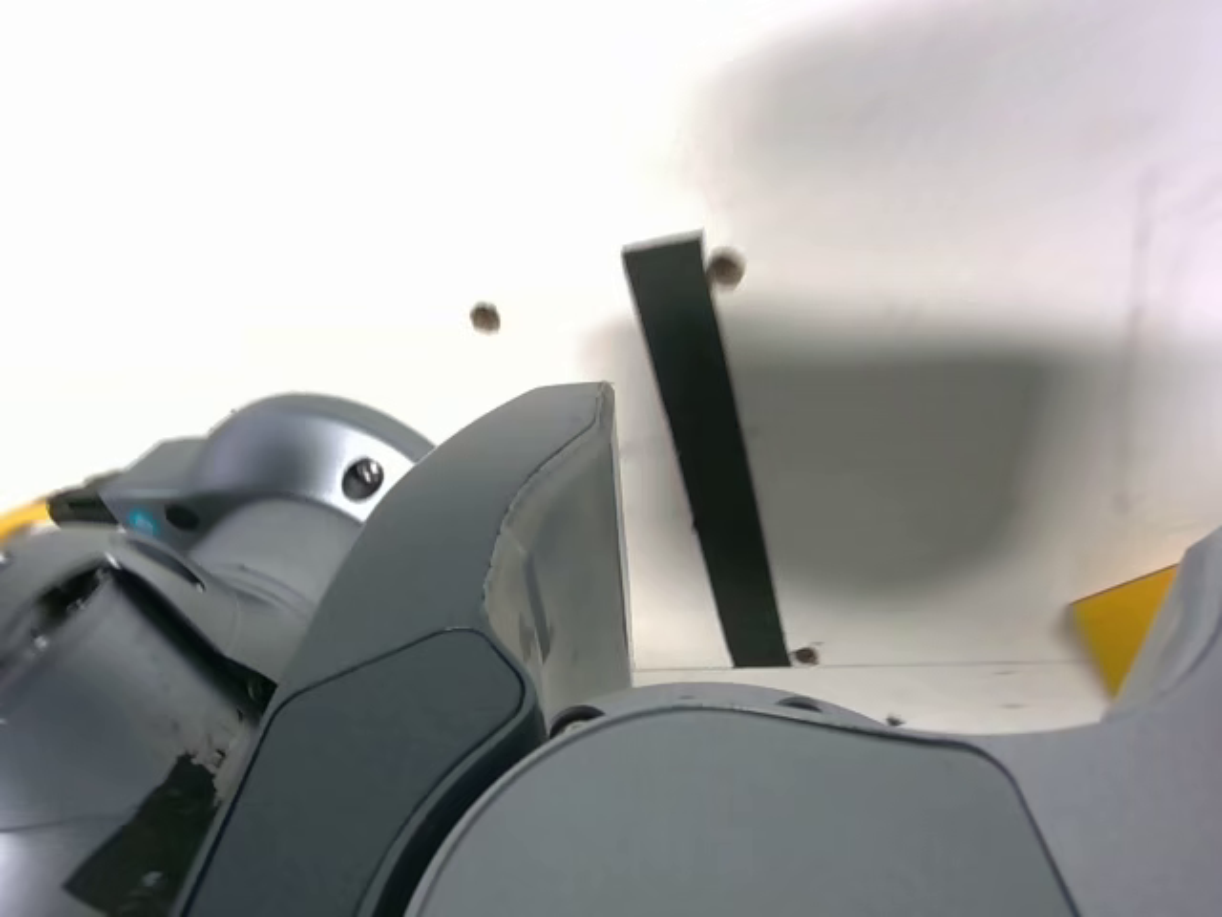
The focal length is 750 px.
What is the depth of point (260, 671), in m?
0.17
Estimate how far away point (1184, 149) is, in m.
0.15
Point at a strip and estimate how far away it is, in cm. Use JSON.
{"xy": [705, 457], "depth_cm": 21.0}
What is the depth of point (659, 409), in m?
0.20
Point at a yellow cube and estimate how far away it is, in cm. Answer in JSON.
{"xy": [1129, 619], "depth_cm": 20.8}
